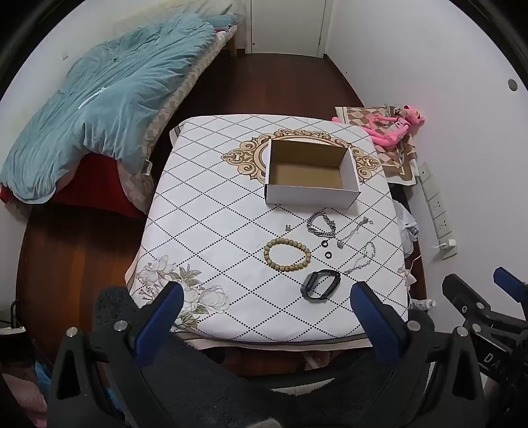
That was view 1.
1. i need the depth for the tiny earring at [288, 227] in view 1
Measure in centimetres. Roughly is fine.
39 centimeters
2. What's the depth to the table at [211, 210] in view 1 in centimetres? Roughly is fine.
41 centimeters
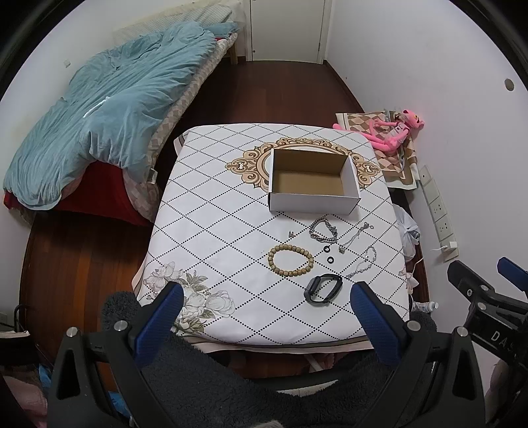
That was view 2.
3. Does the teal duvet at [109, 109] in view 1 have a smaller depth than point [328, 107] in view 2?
yes
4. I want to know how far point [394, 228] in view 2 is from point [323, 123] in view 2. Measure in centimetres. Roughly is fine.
113 centimeters
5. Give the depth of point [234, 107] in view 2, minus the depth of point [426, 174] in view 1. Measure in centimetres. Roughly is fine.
65 centimeters
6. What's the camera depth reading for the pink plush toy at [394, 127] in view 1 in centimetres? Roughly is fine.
74 centimeters
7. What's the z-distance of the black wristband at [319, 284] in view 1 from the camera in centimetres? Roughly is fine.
35 centimeters
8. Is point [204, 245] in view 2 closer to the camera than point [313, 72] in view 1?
yes
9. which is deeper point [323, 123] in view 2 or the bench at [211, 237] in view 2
point [323, 123] in view 2
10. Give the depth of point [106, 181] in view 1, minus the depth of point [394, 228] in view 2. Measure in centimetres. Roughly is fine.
10 centimeters
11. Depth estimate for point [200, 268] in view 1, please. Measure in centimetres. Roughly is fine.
36 centimeters
